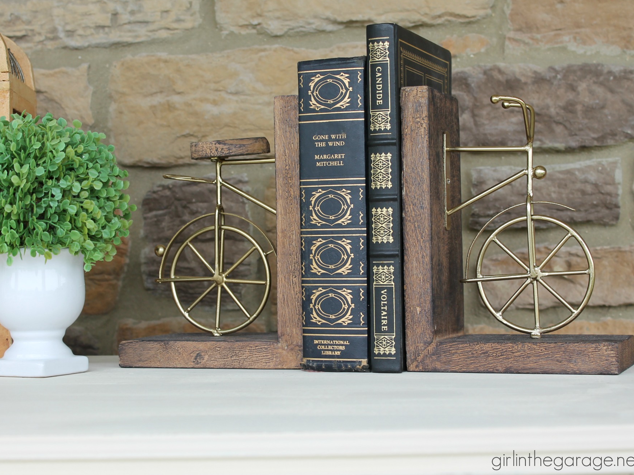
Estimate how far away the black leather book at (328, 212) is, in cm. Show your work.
Edge pixels: (330, 58), (336, 371)
Real span ~ 21.0 cm
Span in pixels = sqrt((336 - 330)**2 + (371 - 58)**2) = 313 px
Focal length ~ 1920 px
Distance = focal length * real span / span in pixels = 1920 * 21.0 / 313 = 128.8 cm
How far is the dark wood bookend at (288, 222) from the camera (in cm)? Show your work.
Edge pixels: (280, 95), (278, 369)
Real span ~ 18.8 cm
Span in pixels = sqrt((280 - 278)**2 + (369 - 95)**2) = 274 px
Distance = focal length * real span / span in pixels = 1920 * 18.8 / 274 = 131.7 cm
